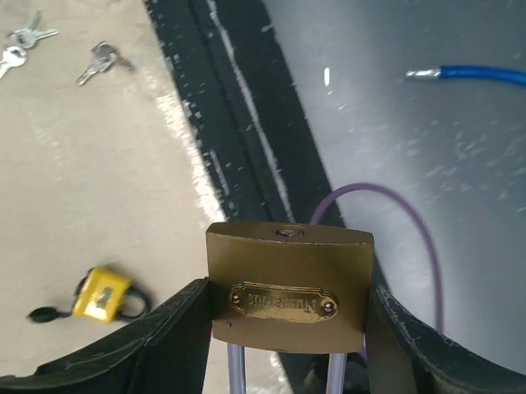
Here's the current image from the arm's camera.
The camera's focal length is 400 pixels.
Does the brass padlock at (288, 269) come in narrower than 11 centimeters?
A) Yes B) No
A
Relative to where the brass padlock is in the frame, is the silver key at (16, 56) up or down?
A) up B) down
A
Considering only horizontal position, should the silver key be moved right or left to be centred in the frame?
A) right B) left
A
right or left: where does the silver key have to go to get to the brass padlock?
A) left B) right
B
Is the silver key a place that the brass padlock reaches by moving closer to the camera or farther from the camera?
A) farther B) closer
A
